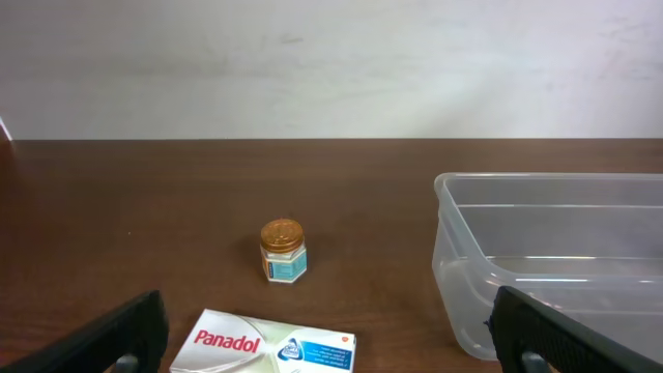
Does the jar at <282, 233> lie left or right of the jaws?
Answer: Left, no doubt.
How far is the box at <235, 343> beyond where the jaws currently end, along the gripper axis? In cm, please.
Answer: 9.4 centimetres forward.
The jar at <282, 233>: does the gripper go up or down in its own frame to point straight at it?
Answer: It's down.
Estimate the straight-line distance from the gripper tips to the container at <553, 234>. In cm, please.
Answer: 35.0 centimetres.
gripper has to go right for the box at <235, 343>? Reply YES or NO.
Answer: NO
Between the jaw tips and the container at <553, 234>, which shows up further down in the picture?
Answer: The jaw tips are further down in the picture.
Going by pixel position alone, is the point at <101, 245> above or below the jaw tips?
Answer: The point at <101, 245> appears above the jaw tips in the frame.
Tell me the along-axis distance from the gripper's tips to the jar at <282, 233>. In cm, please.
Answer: About 18.8 centimetres.
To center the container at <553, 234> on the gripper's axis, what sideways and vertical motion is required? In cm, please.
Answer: Go 23.5 centimetres right and 12.8 centimetres down.
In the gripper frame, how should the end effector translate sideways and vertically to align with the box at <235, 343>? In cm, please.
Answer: It's 6.8 centimetres left and 13.2 centimetres down in the gripper's frame.
